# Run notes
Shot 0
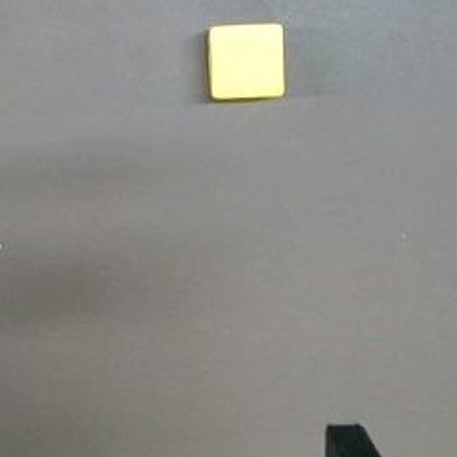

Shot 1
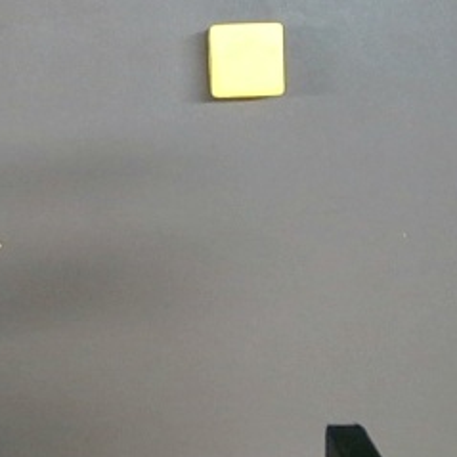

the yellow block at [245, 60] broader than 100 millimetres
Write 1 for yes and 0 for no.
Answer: 0
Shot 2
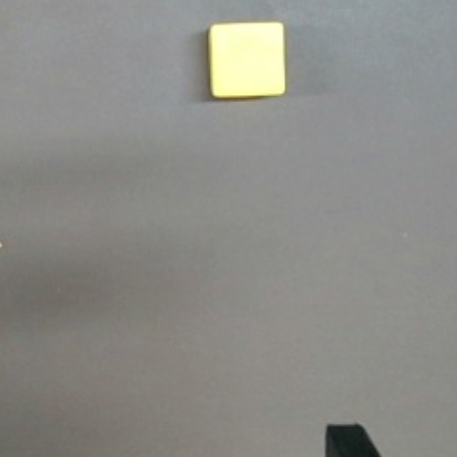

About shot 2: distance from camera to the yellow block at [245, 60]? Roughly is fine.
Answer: 504 millimetres
